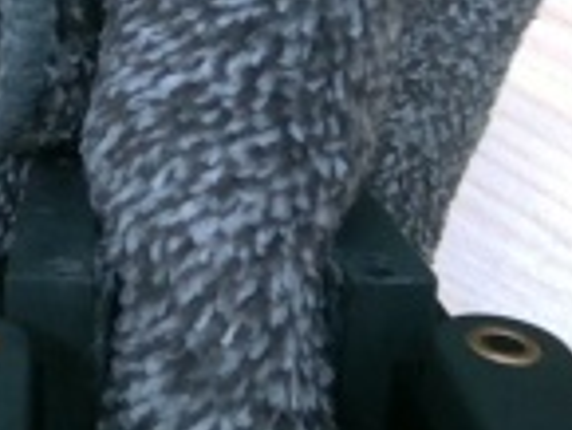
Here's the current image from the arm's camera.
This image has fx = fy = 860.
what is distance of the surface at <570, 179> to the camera It's about 23.1 centimeters away.
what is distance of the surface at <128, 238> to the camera It's about 7.5 centimeters away.
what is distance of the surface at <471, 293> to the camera It's about 21.7 centimeters away.
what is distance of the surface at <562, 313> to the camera It's about 21.8 centimeters away.
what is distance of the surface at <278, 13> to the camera It's about 7.2 centimeters away.
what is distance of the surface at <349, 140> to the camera It's about 7.8 centimeters away.
